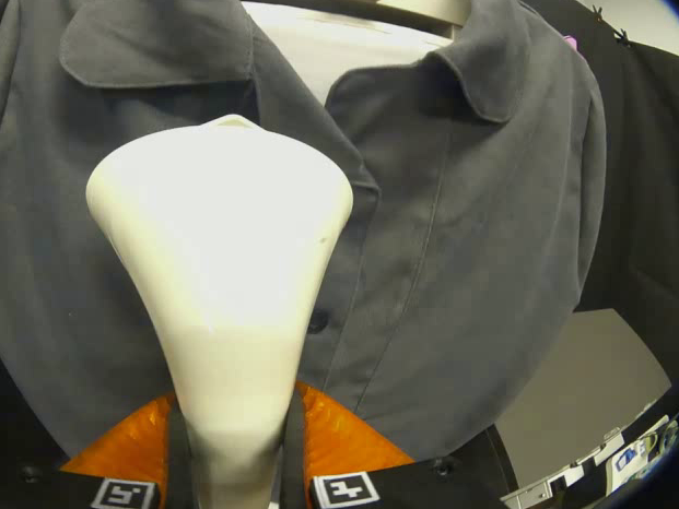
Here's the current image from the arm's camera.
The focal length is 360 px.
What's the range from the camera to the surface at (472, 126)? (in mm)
182 millimetres
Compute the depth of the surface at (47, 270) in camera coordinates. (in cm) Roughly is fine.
15 centimetres
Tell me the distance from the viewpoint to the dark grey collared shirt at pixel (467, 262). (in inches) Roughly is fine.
9 inches
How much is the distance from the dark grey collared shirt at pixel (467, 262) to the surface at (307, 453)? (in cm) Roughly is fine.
17 centimetres
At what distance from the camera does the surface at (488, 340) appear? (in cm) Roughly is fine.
27 centimetres
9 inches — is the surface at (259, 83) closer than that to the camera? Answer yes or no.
yes
